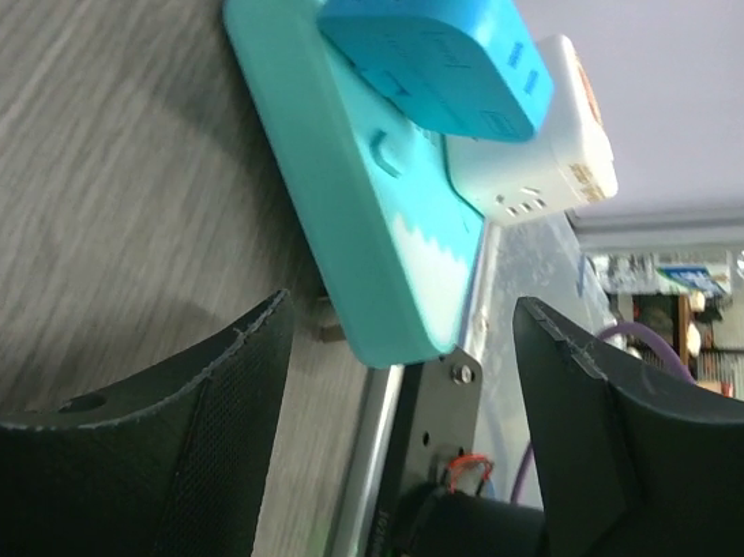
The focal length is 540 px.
the blue block near column 432, row 33 z-depth: 13cm
